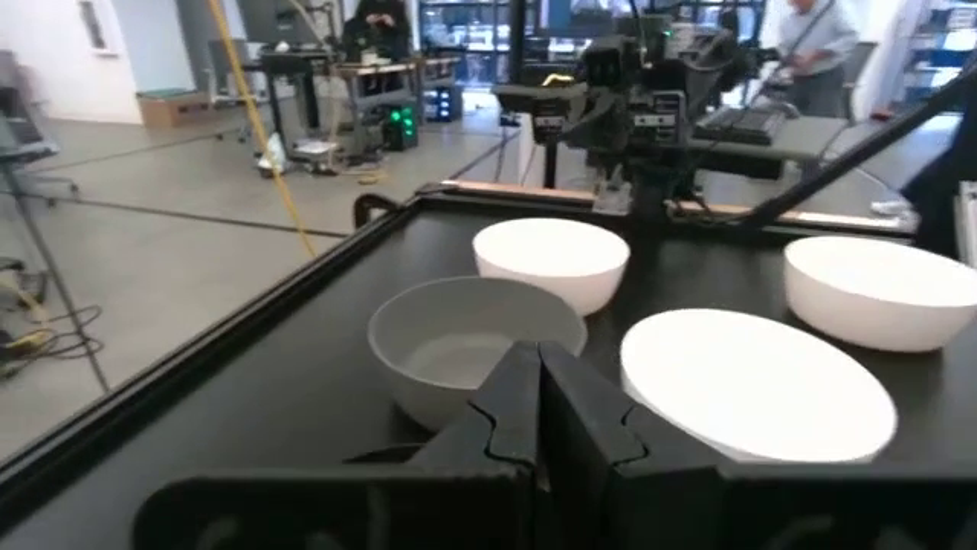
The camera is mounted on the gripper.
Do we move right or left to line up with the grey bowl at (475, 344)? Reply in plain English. Left, judging by the image.
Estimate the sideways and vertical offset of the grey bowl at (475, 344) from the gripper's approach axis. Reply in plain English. Move the gripper 0.027 meters to the left and 0.154 meters down.
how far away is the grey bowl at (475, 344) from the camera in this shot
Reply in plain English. The depth is 0.452 meters.
